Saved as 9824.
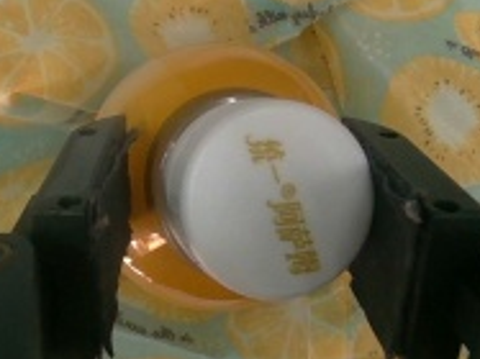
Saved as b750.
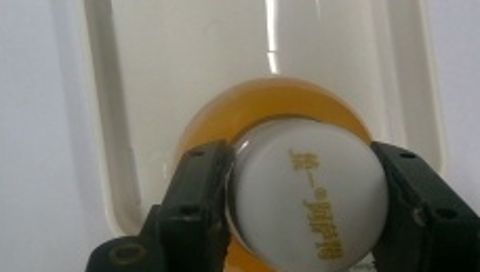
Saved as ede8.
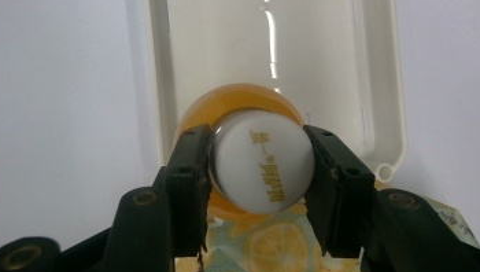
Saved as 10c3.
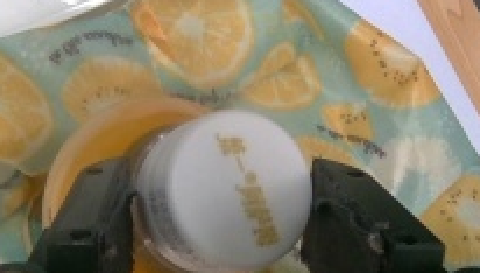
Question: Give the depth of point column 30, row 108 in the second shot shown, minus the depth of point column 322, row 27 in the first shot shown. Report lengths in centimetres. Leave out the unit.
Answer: 6.3

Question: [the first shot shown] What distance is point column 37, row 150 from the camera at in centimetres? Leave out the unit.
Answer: 19.6

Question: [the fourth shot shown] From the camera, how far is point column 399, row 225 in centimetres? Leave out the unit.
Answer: 8.1

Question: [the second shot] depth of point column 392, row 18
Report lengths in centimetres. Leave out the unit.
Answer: 31.3

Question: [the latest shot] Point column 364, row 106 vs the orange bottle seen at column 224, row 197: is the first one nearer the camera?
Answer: no

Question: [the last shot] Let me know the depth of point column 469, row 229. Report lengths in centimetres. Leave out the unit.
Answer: 21.3

